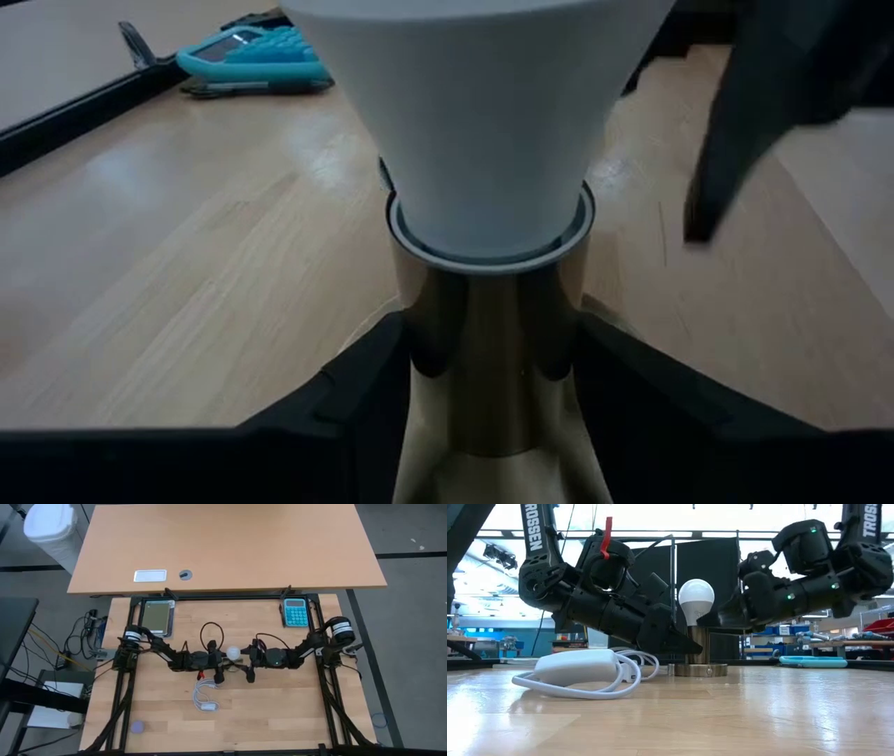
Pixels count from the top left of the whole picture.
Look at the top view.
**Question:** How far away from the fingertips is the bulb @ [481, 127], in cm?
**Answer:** Estimated at 6.4 centimetres.

